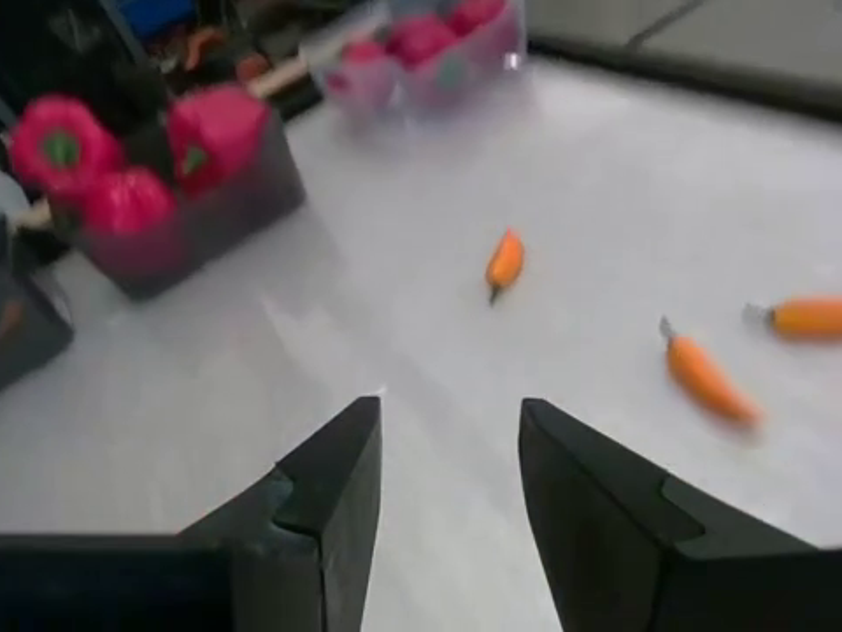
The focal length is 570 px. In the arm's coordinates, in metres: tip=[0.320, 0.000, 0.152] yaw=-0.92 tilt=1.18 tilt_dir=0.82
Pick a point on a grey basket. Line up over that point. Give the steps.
Grey basket: pixel (232, 208)
Going straight down, the gripper lands: below the image
Offset right in the image ≈ -0.202 m
Offset up in the image ≈ 0.329 m
Image right, in the arm's axes = (cos(yaw), sin(yaw)) = (cos(-0.92), sin(-0.92)) = (0.606, -0.796)
Image up, in the arm's axes = (-sin(yaw), cos(yaw)) = (0.796, 0.606)
Move = offset right × image right + offset up × image up = -0.202 × (0.606, -0.796) + 0.329 × (0.796, 0.606) = (0.139, 0.360) m
Goal = tip + move = (0.320, 0.000) + (0.139, 0.360) = (0.459, 0.360) m
Length of the move = √(0.139² + 0.360²) = 0.386 m
Lined up to begin with (within 0.02 m)? 0.386 ≥ 0.02, so no
